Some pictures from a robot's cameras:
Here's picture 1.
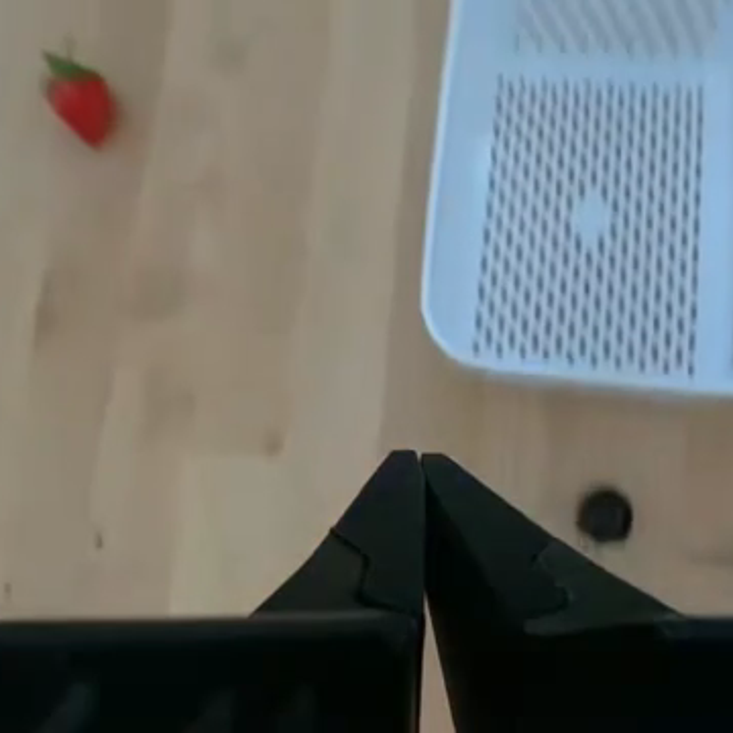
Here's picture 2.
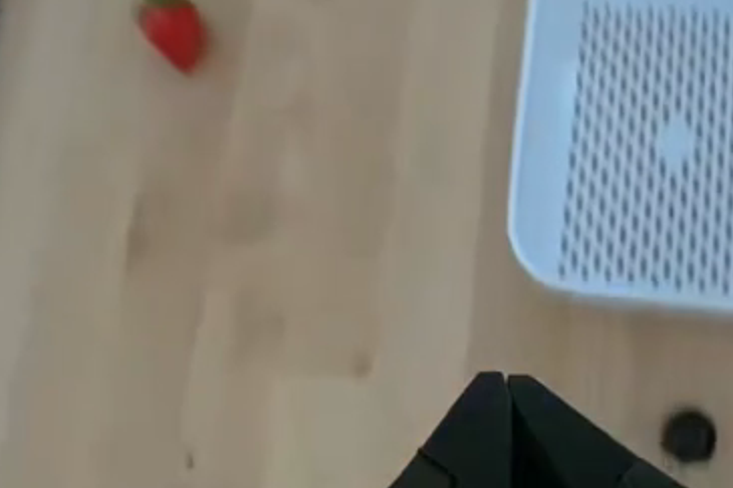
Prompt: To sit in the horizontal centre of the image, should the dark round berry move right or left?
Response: left

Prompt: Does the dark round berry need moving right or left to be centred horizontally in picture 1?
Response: left

